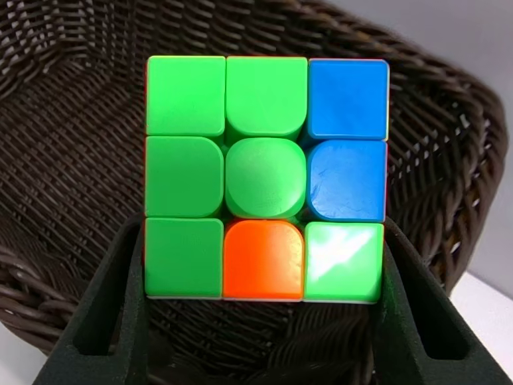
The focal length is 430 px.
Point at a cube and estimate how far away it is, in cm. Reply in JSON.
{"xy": [265, 178], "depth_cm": 10.9}
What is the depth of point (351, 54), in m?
0.207
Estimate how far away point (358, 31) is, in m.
0.205
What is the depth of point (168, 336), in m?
0.215
